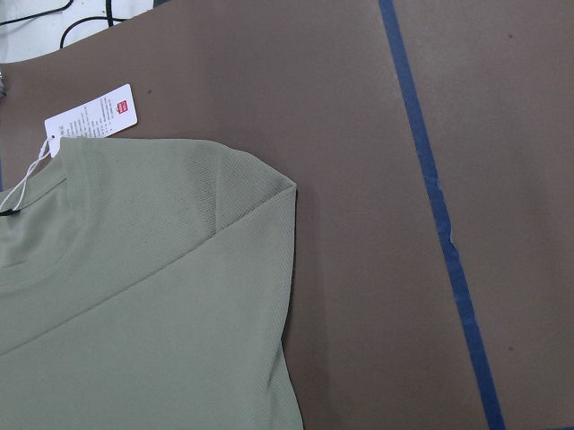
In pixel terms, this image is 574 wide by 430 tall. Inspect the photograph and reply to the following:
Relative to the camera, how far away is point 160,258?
0.352 m

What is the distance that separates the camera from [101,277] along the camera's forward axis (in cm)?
36.7

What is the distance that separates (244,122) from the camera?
346 millimetres

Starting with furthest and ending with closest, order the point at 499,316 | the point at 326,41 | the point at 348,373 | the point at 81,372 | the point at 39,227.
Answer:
the point at 39,227 → the point at 81,372 → the point at 326,41 → the point at 348,373 → the point at 499,316

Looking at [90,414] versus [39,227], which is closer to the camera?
[90,414]

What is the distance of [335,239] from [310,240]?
0.064ft

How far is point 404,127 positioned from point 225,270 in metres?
0.175

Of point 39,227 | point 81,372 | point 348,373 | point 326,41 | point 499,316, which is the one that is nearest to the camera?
point 499,316

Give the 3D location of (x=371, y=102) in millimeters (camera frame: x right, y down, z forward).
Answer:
(64, -85, 317)

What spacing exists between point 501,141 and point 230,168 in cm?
20.0

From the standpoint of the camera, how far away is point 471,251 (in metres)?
0.286

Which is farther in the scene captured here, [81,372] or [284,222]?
[81,372]

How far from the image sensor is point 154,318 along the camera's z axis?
346 millimetres

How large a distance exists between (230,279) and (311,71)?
0.179 metres

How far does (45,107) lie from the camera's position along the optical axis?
1.342ft

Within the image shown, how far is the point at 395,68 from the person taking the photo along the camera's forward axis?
31.5 cm

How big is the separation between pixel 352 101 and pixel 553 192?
0.502ft

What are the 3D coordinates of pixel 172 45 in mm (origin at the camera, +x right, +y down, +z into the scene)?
(-104, -153, 375)

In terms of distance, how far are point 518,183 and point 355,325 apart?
0.150 metres

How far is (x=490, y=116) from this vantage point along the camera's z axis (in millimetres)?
292

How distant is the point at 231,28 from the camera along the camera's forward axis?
1.179 feet

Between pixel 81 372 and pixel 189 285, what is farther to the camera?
pixel 81 372

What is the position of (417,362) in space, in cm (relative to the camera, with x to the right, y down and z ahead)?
(9.0, 10.3, 28.7)
